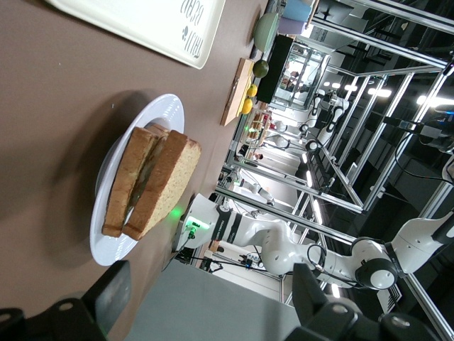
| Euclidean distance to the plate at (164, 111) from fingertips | 0.221 meters |
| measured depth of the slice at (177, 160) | 0.269 meters |
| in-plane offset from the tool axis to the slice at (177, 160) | Left 0.040 meters / up 0.066 meters |
